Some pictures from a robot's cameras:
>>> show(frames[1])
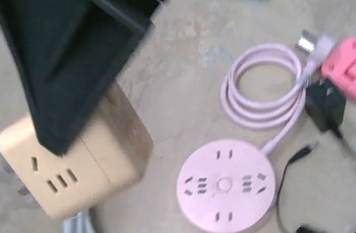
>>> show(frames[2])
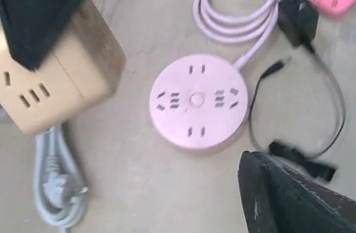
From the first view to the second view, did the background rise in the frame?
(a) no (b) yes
(b)

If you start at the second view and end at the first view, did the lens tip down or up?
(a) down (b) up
(b)

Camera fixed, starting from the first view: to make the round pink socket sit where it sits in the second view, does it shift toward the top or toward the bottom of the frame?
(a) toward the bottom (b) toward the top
(b)

